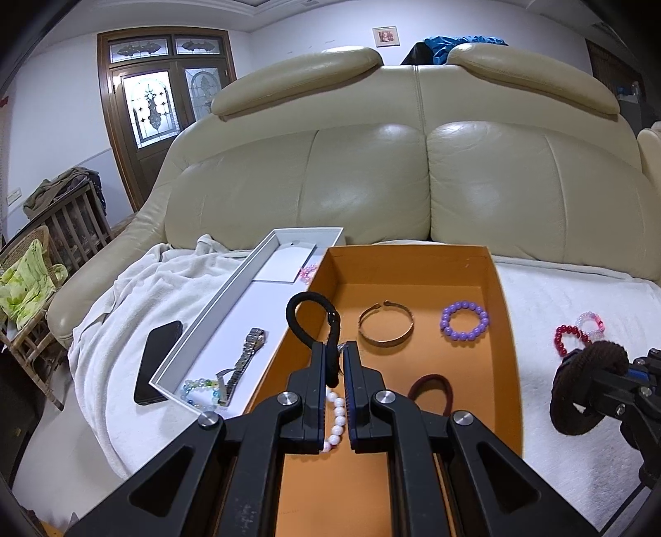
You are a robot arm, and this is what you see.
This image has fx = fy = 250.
Prompt: Could you estimate how far the orange box at (505, 331) is from the camera? In inches, please.
Response: 7.1 inches

Prompt: Assess if the metal watch at (246, 357) is at a larger distance from the camera than the spot at pixel (338, 186). Write 1 for yes and 0 for no.
Response: 0

Prompt: Quick one: depth of the spot at pixel (161, 456)? In inches, please.
Response: 1.8 inches

